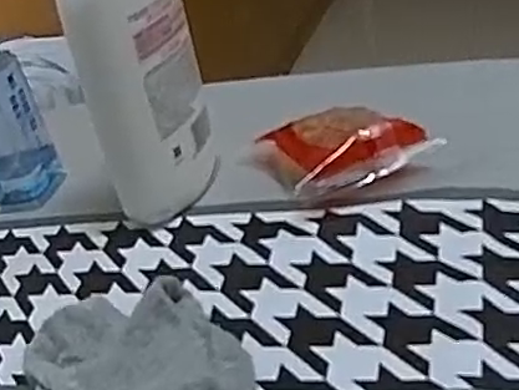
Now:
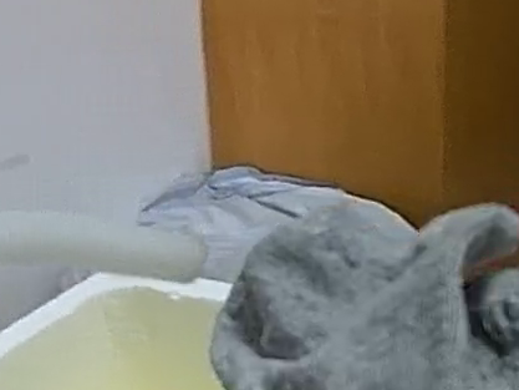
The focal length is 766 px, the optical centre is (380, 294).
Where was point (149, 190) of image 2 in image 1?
out of view
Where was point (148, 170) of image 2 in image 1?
out of view
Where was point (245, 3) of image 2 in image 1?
out of view
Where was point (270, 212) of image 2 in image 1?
out of view
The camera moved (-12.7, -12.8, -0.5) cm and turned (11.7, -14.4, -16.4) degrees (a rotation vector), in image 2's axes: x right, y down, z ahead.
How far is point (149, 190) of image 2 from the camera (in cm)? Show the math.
Match in image 1: out of view, so can't triangulate
Depth by eye ≈ 159.0 cm
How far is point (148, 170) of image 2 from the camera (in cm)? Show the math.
Match in image 1: out of view, so can't triangulate
Depth by eye ≈ 157.1 cm
